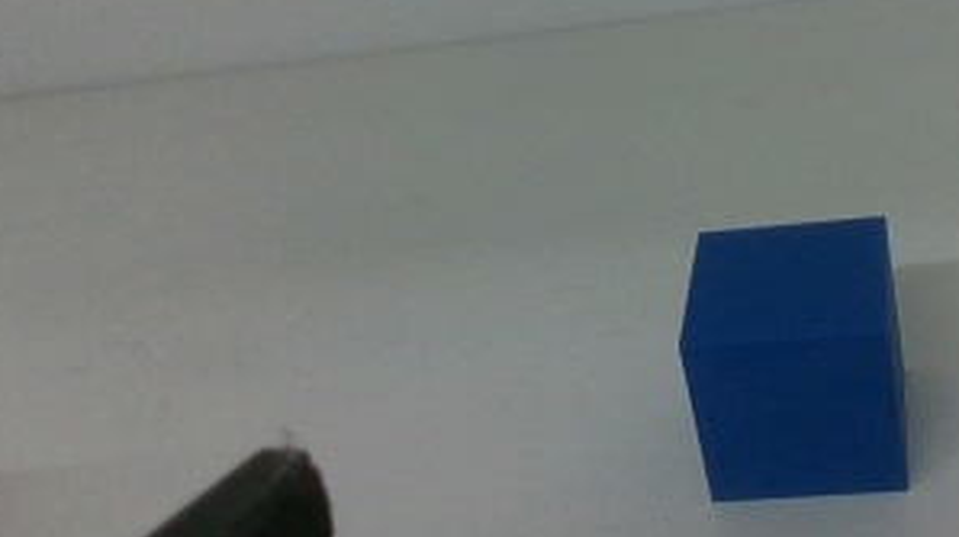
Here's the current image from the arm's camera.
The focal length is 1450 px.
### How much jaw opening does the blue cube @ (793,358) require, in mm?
About 50mm.

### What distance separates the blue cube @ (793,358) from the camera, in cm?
About 33.6cm.

